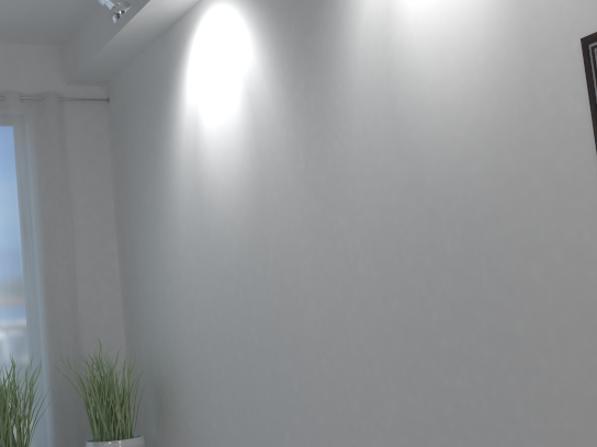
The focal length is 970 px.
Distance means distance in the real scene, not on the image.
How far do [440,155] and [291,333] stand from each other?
4.76 feet

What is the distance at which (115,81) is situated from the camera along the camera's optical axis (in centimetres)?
700

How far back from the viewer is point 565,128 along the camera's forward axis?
10.6 ft

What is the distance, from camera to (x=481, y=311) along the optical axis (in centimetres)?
362

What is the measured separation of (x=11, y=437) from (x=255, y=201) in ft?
7.33

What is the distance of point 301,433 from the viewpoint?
4.80 meters

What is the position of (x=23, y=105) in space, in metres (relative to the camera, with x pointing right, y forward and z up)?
(-1.97, 6.84, 0.85)

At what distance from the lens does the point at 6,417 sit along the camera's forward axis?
586 centimetres

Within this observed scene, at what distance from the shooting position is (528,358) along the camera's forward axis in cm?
342

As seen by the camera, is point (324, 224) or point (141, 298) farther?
point (141, 298)

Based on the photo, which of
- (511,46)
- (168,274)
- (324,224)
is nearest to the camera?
(511,46)

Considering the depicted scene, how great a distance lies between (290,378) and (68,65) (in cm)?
331

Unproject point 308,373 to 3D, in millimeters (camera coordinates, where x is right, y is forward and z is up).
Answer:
(48, 4715, -722)

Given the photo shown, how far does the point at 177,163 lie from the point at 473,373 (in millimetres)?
2914

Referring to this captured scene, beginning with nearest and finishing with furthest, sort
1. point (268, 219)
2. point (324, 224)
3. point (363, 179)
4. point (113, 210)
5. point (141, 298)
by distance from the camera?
point (363, 179) → point (324, 224) → point (268, 219) → point (141, 298) → point (113, 210)

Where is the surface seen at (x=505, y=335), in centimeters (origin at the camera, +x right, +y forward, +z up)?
(73, 351, -40)

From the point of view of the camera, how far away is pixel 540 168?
3.34 m

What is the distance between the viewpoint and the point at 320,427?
15.2 feet

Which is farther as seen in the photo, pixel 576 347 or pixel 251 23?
pixel 251 23

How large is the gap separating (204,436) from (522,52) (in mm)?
3333

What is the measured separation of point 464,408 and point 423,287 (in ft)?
1.64

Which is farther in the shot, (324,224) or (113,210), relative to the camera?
(113,210)

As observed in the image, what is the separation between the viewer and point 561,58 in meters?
3.24
